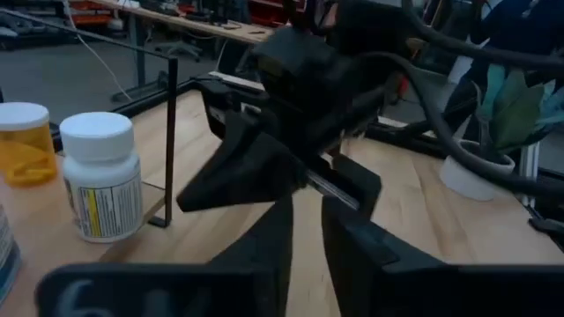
With the camera turning leftward, would whatever is at the centre of the current view leave the shot later or earlier than the white bottle located at (100, 165)?
earlier
Of the two sideways gaps around the white cap located at (97, 132), is the gap to the left border the smaller one?
yes
